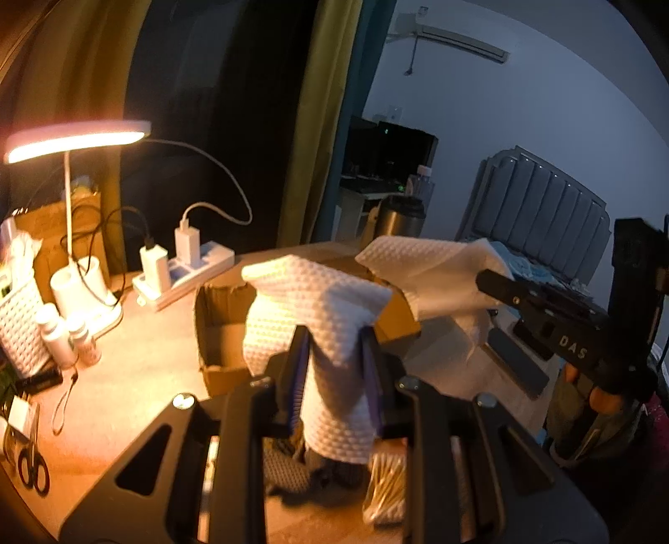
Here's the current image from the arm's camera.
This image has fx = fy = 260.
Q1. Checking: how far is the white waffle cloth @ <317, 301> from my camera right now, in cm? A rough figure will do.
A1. roughly 12 centimeters

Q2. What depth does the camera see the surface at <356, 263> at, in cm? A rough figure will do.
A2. roughly 56 centimeters

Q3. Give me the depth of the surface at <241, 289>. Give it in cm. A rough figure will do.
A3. roughly 31 centimeters

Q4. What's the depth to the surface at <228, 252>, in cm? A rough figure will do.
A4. roughly 45 centimeters

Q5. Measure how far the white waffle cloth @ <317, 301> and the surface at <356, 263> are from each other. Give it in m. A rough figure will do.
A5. roughly 0.44 meters

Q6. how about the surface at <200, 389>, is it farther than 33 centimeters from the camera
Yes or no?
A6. no

